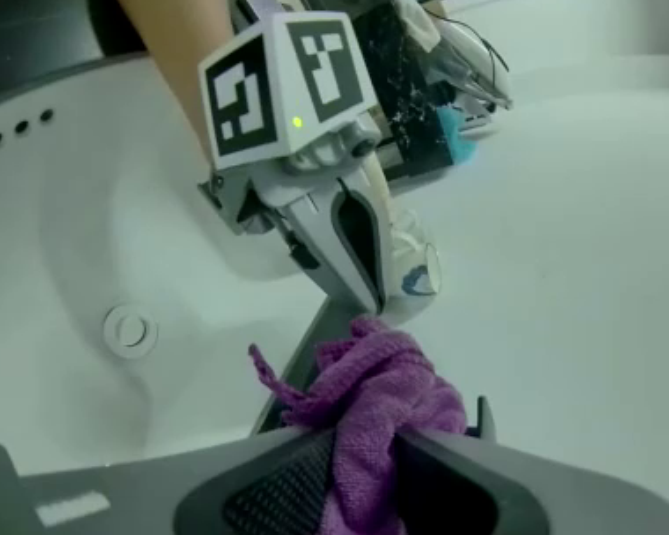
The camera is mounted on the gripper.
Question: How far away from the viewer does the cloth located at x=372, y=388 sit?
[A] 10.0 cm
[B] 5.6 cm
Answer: A

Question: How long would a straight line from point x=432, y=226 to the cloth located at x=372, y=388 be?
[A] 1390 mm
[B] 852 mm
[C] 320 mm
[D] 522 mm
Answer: D

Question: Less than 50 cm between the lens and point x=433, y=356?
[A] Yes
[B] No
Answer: A

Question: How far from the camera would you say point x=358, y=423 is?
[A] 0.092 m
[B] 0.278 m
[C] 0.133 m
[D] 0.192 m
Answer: A

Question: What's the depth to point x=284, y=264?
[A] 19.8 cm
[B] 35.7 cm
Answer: B

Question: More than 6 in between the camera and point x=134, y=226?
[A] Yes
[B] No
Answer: A

